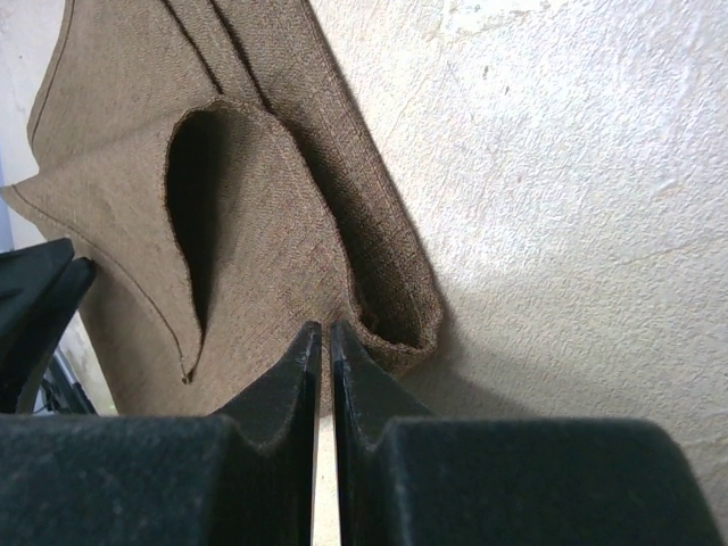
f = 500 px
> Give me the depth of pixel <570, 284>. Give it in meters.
around 0.102m
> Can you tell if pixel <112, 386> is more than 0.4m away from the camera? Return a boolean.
false
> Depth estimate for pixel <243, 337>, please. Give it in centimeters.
around 19.5cm
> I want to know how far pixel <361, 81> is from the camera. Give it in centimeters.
around 13.0cm
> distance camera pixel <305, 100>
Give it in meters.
around 0.144m
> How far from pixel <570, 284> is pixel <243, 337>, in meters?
around 0.131m
